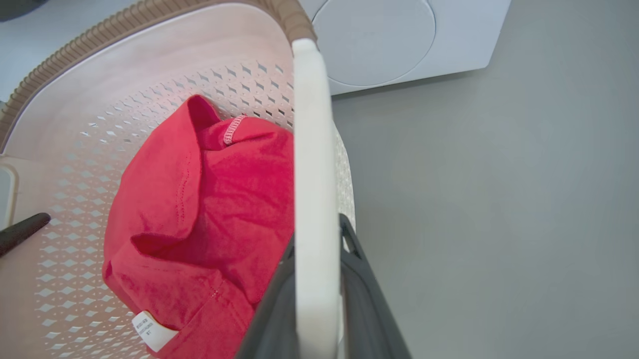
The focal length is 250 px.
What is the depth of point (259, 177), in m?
0.180
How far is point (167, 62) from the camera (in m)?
0.157
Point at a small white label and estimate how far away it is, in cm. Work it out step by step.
Position in the image: (156, 334)
Opposite edges: (139, 313), (167, 343)
Apparent size = sqrt((167 - 139)^2 + (343 - 313)^2) = 41 px
Actual size ≈ 2.7 cm
Distance from the camera = focal length * actual size / apparent size = 250 * 2.7 / 41 = 16.5 cm
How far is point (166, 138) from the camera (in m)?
0.184
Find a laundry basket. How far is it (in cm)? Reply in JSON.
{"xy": [173, 49], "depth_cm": 14.7}
